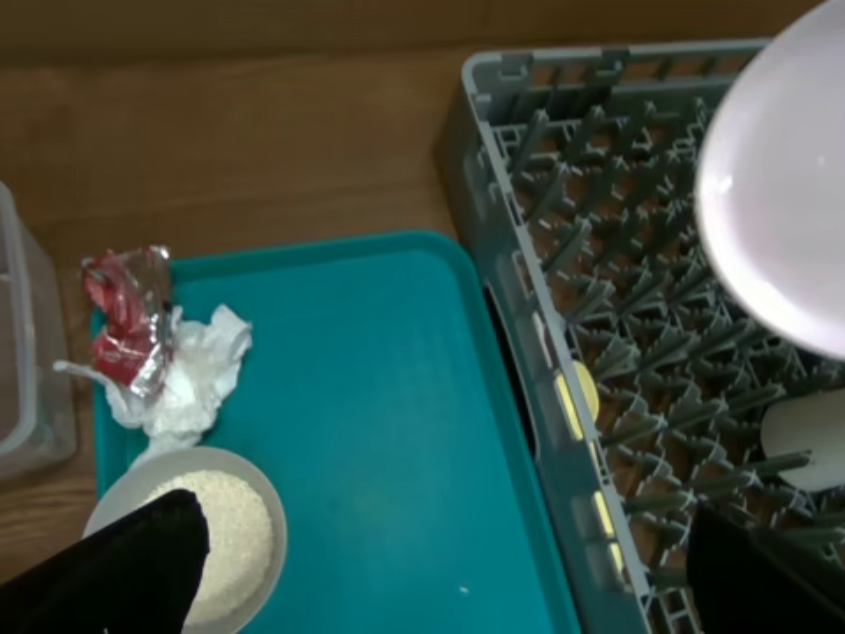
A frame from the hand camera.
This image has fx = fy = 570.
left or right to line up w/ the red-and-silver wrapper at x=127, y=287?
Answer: Left.
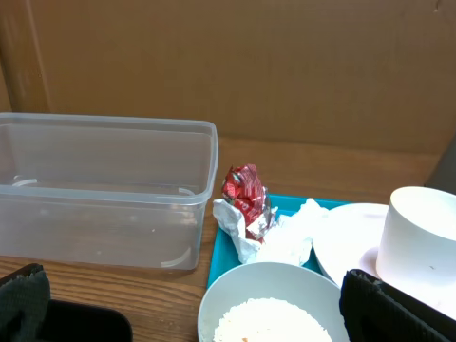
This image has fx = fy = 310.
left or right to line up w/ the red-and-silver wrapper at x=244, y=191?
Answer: Right.
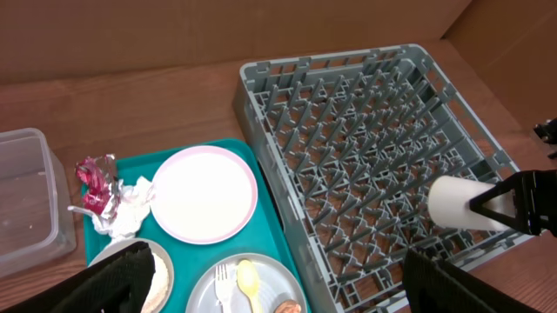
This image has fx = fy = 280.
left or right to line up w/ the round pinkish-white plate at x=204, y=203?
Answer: Left.
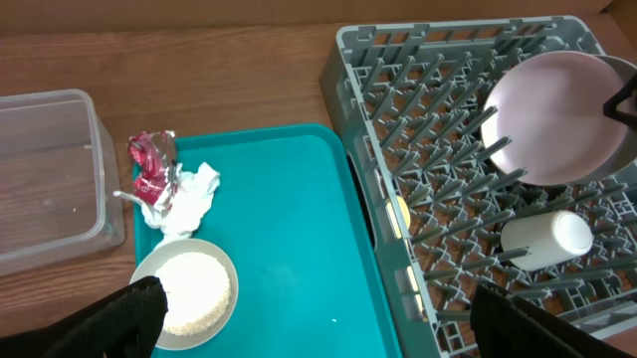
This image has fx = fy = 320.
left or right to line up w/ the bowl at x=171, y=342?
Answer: Left.
